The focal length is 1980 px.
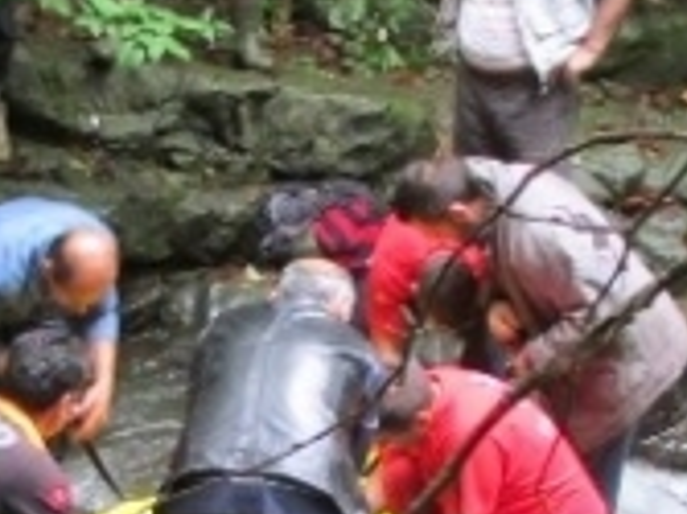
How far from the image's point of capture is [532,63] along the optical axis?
6796 millimetres

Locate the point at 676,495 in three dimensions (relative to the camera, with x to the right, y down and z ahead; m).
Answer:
(1.23, 0.88, 7.41)

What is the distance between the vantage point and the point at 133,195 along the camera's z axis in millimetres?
8447

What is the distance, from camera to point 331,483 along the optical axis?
176 inches

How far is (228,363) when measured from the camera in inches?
186

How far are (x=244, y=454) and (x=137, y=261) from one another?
406cm

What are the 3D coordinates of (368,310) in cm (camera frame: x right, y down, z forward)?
(7, 15, 561)

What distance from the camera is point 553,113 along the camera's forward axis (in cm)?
698

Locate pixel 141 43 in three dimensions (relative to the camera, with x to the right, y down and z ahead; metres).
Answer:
(-0.73, -0.77, 7.10)

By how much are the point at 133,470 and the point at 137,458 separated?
0.12 m

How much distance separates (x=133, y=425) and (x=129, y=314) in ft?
3.19

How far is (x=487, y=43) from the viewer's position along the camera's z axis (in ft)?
22.4

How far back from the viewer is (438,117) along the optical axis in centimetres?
947

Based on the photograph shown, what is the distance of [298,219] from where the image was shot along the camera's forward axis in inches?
250

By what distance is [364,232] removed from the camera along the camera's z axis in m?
6.03

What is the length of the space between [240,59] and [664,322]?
4.36 m
